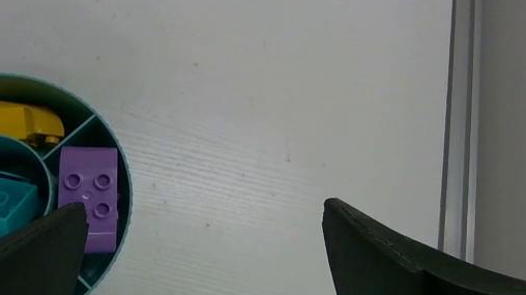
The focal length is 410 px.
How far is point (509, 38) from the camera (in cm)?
49.6
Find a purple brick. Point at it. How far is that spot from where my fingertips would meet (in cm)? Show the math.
Where the fingertips would meet: at (204, 209), depth ≈ 14.9 cm
Purple brick: at (88, 169), depth ≈ 22.8 cm
Forward = object depth - fingertip depth = 22.8 - 14.9 = 7.9 cm
Right of the fingertips ≈ -6.7 cm
Down from the fingertips ≈ -1.2 cm
Total distance = sqrt(forward^2 + right^2 + down^2) = sqrt(7.9^2 + (-6.7)^2 + (-1.2)^2) = 10.4 cm
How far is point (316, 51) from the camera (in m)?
0.419
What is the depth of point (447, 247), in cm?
42.9
